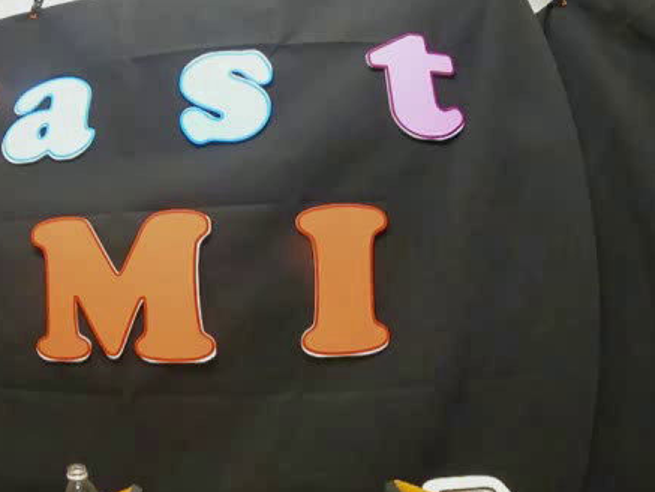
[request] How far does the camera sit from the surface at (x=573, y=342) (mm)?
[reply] 867mm.
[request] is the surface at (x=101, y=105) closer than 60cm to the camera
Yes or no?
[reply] No.
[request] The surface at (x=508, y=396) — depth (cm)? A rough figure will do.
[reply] 84cm.
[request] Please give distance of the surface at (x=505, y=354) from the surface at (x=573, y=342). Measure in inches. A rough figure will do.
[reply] 6in.
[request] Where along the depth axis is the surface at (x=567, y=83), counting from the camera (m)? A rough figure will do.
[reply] 1.00m.
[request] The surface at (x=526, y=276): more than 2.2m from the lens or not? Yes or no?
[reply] No.
